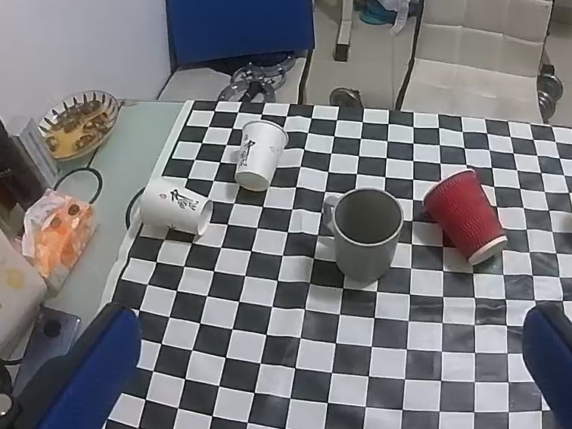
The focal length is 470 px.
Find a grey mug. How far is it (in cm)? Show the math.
Location: (365, 219)
Endpoints: (352, 190), (380, 276)
Span in the image = sqrt((380 - 352)^2 + (276 - 190)^2) = 90 px
Physical span ≈ 11.6 cm
Distance from the camera = focal length * physical span / span in the image = 470 * 11.6 / 90 = 60.6 cm
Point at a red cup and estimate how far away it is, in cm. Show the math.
Location: (458, 201)
Endpoints: (445, 179), (485, 259)
Span in the image = sqrt((485 - 445)^2 + (259 - 179)^2) = 89 px
Physical span ≈ 11.8 cm
Distance from the camera = focal length * physical span / span in the image = 470 * 11.8 / 89 = 62.3 cm
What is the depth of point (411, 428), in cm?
47.0
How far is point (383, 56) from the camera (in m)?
2.126
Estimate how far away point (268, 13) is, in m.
1.348
